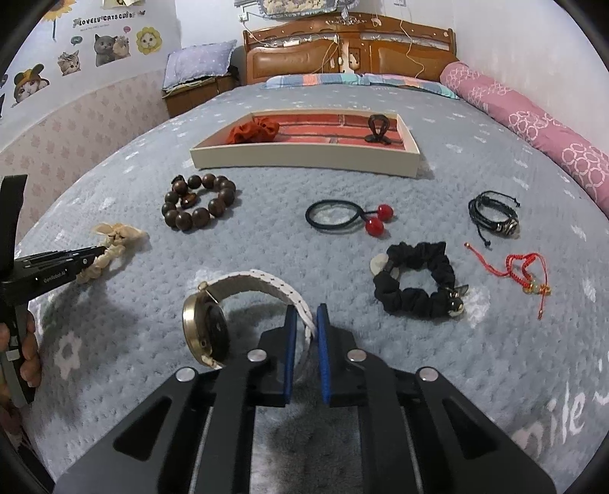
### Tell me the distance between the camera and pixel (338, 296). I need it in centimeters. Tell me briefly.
Close to 15.5 cm.

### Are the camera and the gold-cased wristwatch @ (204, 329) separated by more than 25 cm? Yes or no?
No

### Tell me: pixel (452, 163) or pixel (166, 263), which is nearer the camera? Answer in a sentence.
I'd say pixel (166, 263).

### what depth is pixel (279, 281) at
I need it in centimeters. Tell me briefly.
Estimated at 13.1 cm.

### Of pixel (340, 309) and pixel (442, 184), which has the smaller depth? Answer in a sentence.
It's pixel (340, 309).

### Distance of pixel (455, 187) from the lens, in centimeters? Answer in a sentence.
Its depth is about 24.7 cm.

